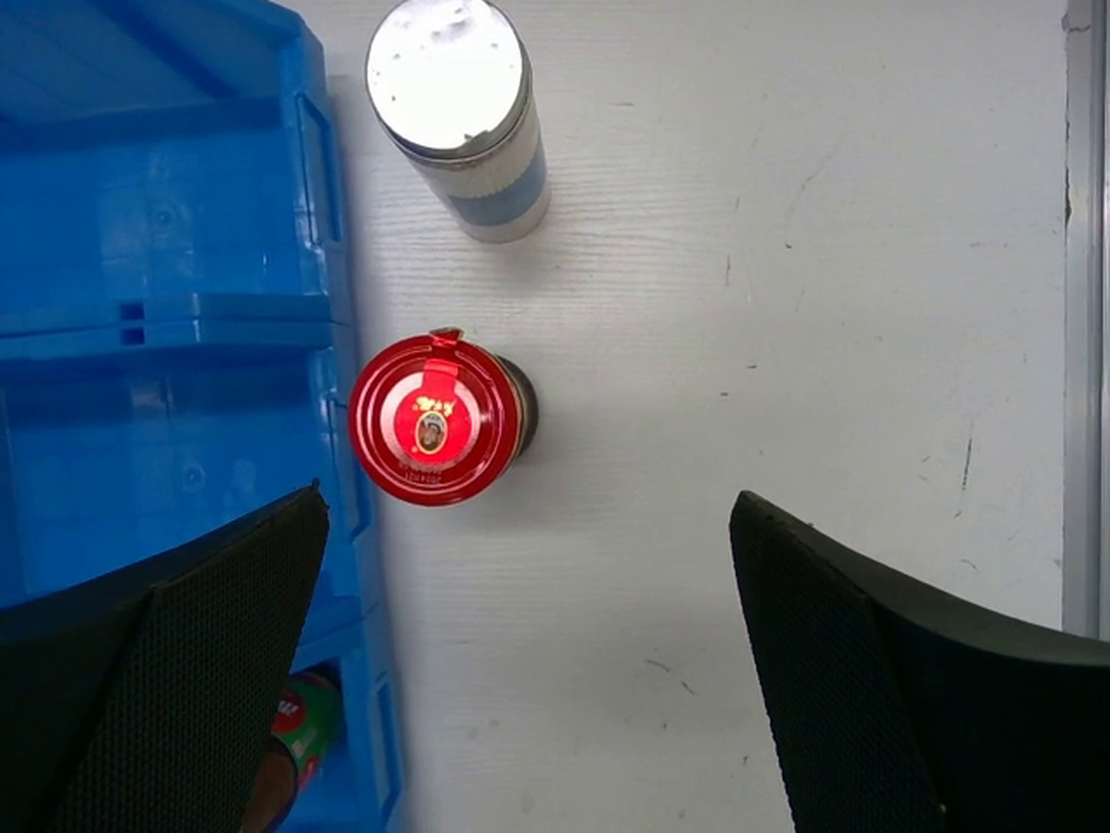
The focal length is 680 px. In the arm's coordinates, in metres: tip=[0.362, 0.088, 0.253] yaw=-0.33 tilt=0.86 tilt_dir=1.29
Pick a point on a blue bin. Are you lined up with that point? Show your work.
Blue bin: at (179, 354)
Going straight down, the gripper lands at: (568, 442)
Error right in the image ≈ -0.178 m
Error up in the image ≈ 0.044 m
Image right, in the arm's axes = (cos(yaw), sin(yaw)) = (cos(-0.33), sin(-0.33)) = (0.946, -0.324)
Image up, in the arm's axes = (-sin(yaw), cos(yaw)) = (0.324, 0.946)
Move = error right × image right + error up × image up = -0.178 × (0.946, -0.324) + 0.044 × (0.324, 0.946) = (-0.154, 0.099) m
New position = tip + move = (0.362, 0.088) + (-0.154, 0.099) = (0.208, 0.187) m
Distance to move = √((-0.154)² + 0.099²) = 0.183 m
Lined up (within 0.02 m)? 0.183 ≥ 0.02, so no
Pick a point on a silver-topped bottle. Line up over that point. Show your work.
Silver-topped bottle: at (448, 70)
Going straight down, the gripper lands at: (568, 442)
Error right in the image ≈ -0.037 m
Error up in the image ≈ 0.139 m
Image right, in the arm's axes = (cos(yaw), sin(yaw)) = (cos(-0.33), sin(-0.33)) = (0.946, -0.324)
Image up, in the arm's axes = (-sin(yaw), cos(yaw)) = (0.324, 0.946)
Move = error right × image right + error up × image up = -0.037 × (0.946, -0.324) + 0.139 × (0.324, 0.946) = (0.010, 0.143) m
New position = tip + move = (0.362, 0.088) + (0.010, 0.143) = (0.372, 0.231) m
Distance to move = √(0.010² + 0.143²) = 0.143 m
Lined up before moving (within 0.02 m)? 0.143 ≥ 0.02, so no
